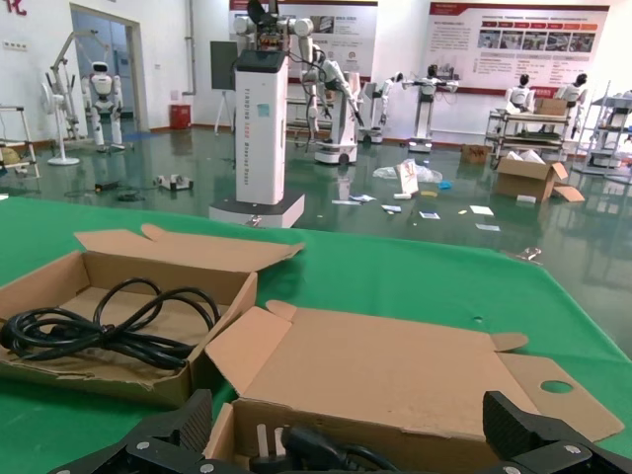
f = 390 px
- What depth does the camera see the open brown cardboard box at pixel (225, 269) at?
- 0.50 m.
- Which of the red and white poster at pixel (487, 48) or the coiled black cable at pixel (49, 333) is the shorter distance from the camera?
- The coiled black cable.
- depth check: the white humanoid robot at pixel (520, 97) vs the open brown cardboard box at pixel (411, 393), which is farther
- The white humanoid robot.
